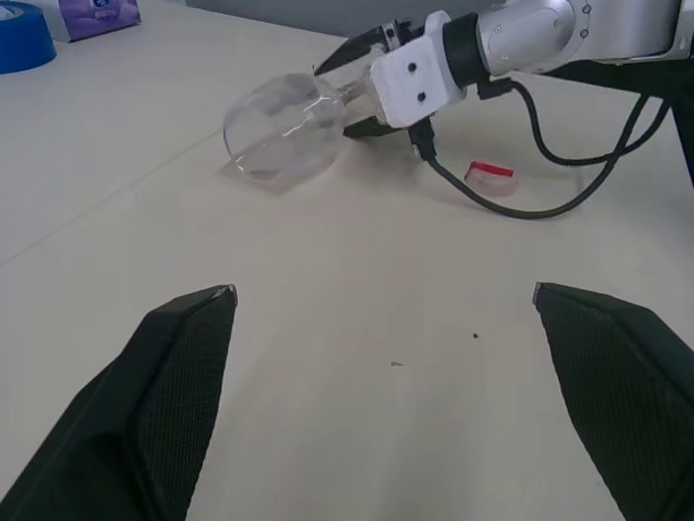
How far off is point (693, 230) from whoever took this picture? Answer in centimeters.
Approx. 31.4 cm
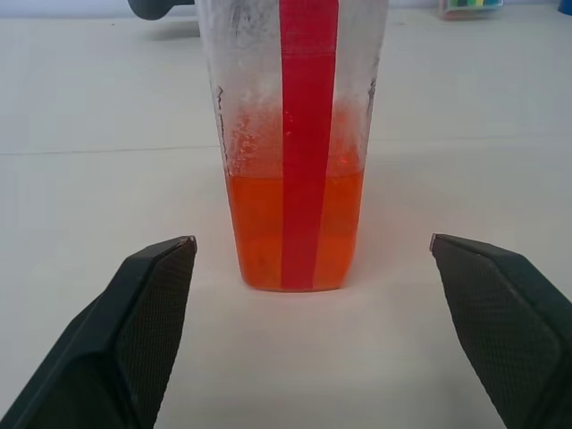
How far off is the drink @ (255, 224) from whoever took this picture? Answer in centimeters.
Approx. 11.3 cm
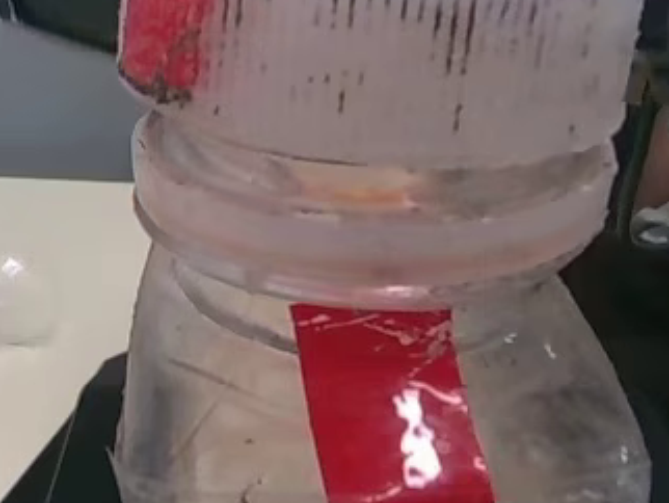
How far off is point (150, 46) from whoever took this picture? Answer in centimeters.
Approx. 6.0 cm
